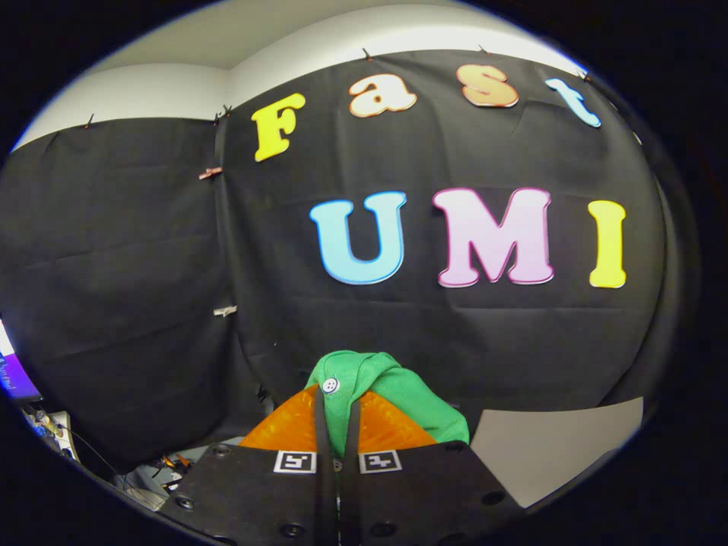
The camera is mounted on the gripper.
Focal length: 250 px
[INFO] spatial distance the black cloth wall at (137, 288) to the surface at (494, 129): 55.3 inches
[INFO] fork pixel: no fork in view
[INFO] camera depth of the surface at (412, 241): 28.7 inches
